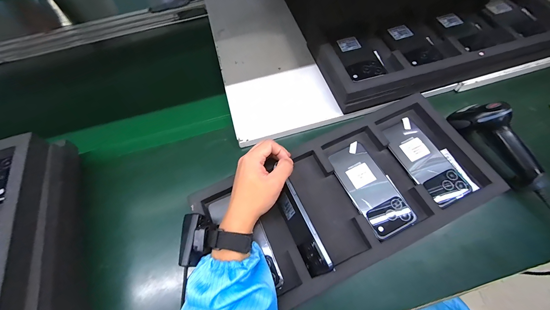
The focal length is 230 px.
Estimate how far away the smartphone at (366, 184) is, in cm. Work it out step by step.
Opposite edges: (342, 149), (399, 230)
True size parallel to the image plane ≈ 17.1 cm
Apparent size = √((399 - 342)² + (230 - 149)²) = 99 px
Depth = focal length × true size / apparent size = 230 × 17.1 / 99 = 39.7 cm
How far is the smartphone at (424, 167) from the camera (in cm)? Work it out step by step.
Opposite edges: (390, 126), (461, 198)
True size parallel to the image plane ≈ 18.1 cm
Apparent size = √((461 - 390)² + (198 - 126)²) = 101 px
Depth = focal length × true size / apparent size = 230 × 18.1 / 101 = 41.2 cm
